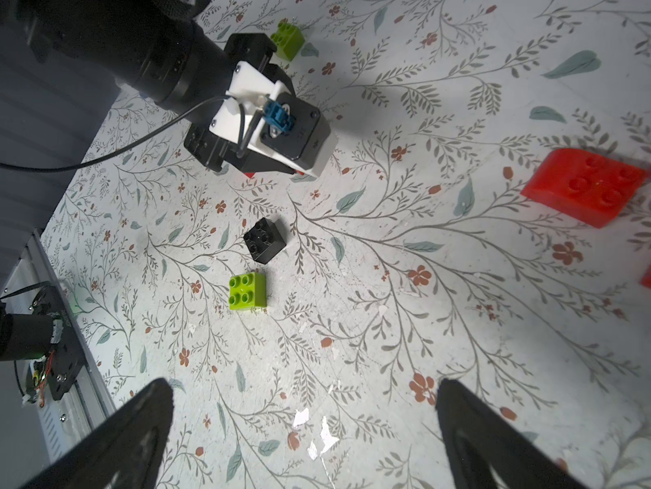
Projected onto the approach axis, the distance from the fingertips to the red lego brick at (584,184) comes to 10.1 cm.
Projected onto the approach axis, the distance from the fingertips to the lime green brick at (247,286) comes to 16.1 cm.
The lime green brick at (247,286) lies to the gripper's left.
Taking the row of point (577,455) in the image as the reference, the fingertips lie above it.
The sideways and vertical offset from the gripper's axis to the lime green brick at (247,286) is 6.1 cm left and 7.2 cm down.
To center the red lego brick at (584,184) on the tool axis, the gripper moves 16.7 cm right and 4.2 cm up.
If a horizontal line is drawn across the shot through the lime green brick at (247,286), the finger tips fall below it.
